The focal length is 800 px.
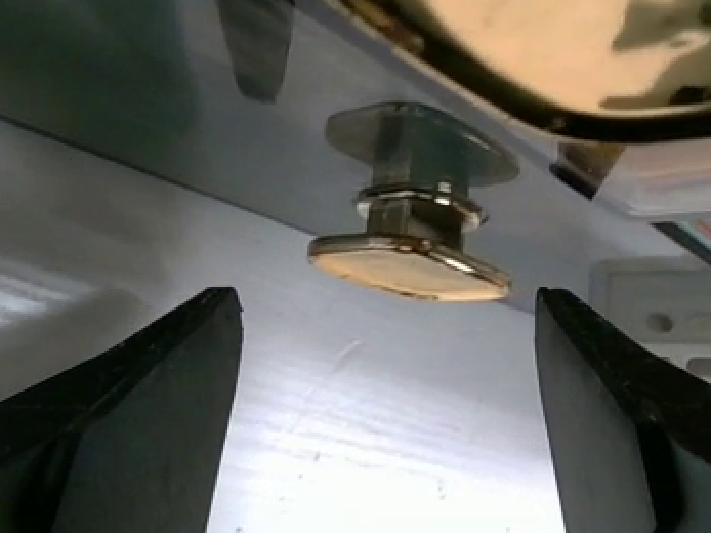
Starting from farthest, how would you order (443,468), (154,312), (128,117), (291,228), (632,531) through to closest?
(443,468) > (291,228) > (154,312) > (128,117) > (632,531)

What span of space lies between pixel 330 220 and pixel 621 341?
0.081 m

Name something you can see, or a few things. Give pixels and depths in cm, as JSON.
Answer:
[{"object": "small gold knob", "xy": [408, 253], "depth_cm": 13.2}]

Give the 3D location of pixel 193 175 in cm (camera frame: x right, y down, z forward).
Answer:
(-3.1, -1.8, 15.6)

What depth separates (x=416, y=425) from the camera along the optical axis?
0.216 meters

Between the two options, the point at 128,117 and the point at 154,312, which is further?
the point at 154,312

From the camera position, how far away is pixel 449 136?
0.126 m

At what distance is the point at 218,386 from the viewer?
0.449ft

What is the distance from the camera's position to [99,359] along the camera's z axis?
0.109 metres

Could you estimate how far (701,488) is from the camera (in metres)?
0.061

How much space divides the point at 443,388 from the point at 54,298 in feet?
0.381

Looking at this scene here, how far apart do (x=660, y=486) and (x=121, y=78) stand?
0.293ft

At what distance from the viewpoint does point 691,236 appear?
0.150m

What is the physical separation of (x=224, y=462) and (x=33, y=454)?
0.307ft

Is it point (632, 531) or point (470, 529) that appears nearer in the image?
point (632, 531)

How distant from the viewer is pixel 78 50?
0.356ft

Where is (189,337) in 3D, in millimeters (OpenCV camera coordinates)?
(-24, 10, 119)

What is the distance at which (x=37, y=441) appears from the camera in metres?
0.082
